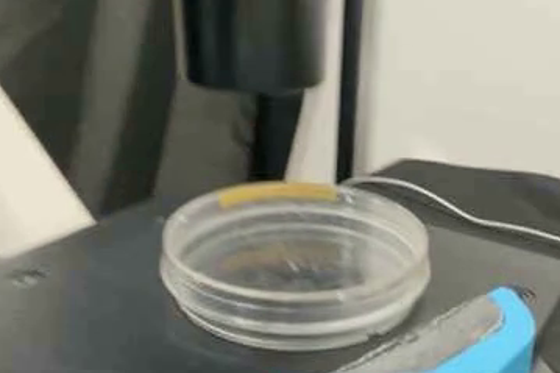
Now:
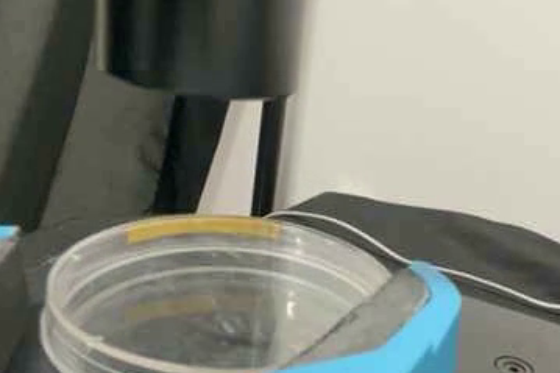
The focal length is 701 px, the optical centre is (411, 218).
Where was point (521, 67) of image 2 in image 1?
out of view
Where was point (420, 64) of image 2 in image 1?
[490, 149]
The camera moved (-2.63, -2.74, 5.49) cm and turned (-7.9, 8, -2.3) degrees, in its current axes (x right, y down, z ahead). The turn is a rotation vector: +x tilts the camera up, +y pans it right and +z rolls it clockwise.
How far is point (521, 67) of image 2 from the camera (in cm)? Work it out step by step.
In image 1: out of view, so can't triangulate
Estimated depth ≈ 71.2 cm
